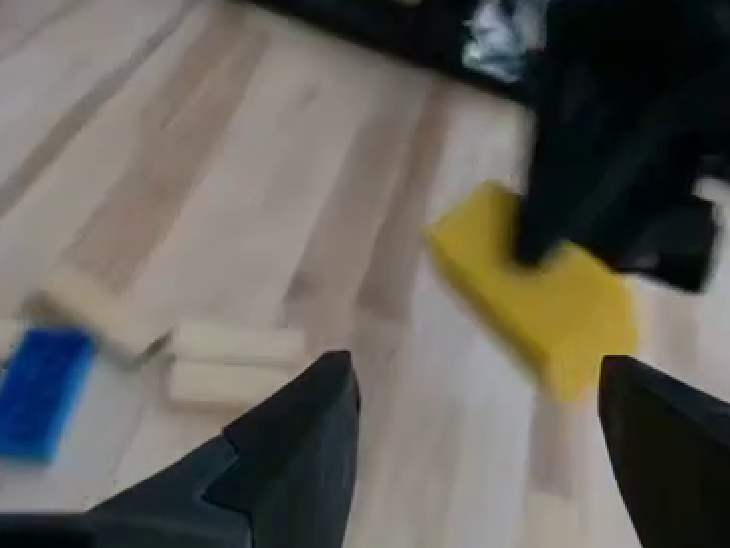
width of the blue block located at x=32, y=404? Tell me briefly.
The span of the blue block located at x=32, y=404 from edge to edge is 3.5 cm.
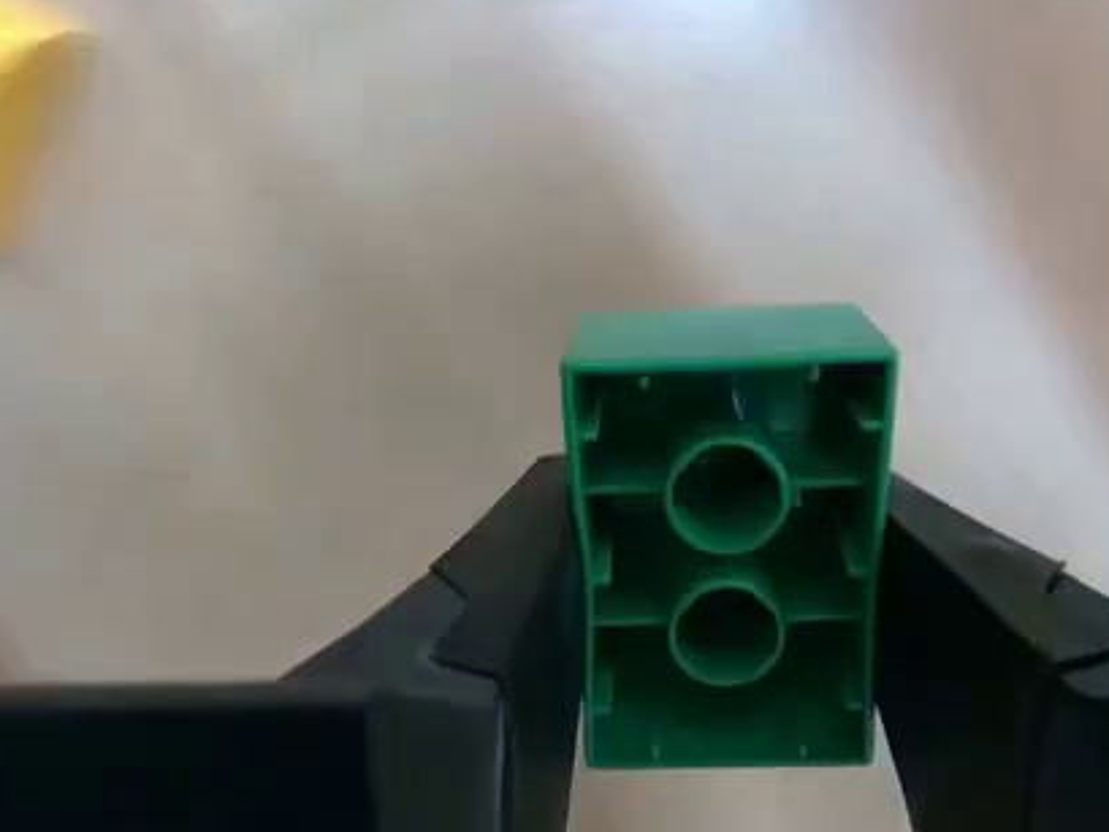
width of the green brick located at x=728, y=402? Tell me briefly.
The span of the green brick located at x=728, y=402 from edge to edge is 3.0 cm.
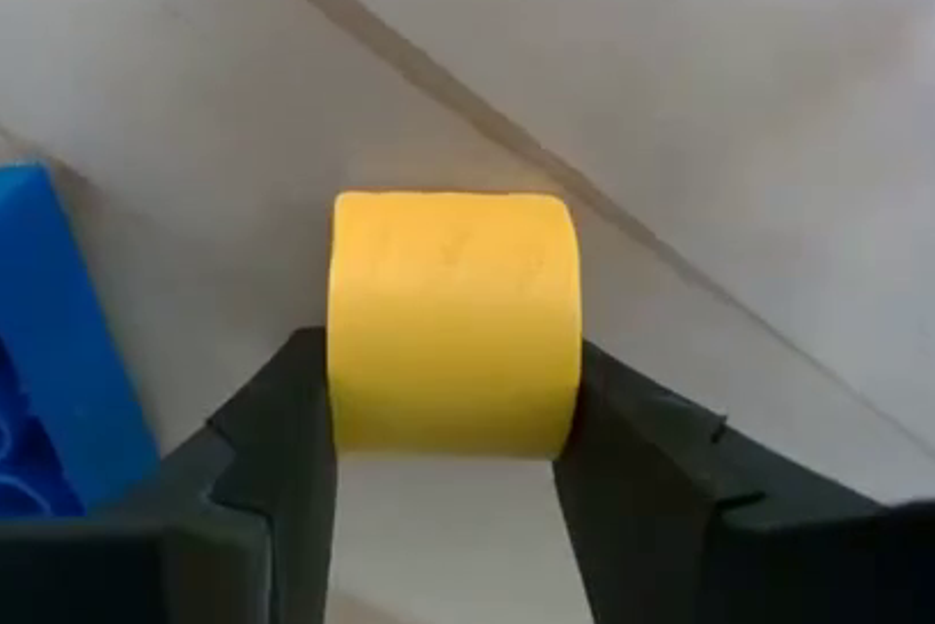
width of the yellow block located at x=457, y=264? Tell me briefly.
The span of the yellow block located at x=457, y=264 from edge to edge is 2.9 cm.
